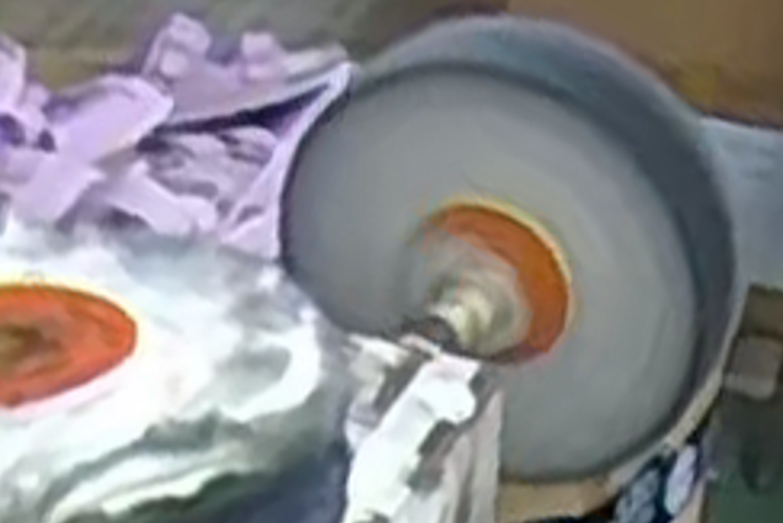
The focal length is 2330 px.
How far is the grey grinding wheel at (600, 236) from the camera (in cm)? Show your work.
Opposite edges: (359, 68), (716, 398)
Physical size ≈ 23.8 cm
Size in pixels = √((716 − 359)² + (398 − 68)²) = 486 px
Depth = focal length × physical size ÷ size in pixels = 2330 × 23.8 ÷ 486 = 114.1 cm
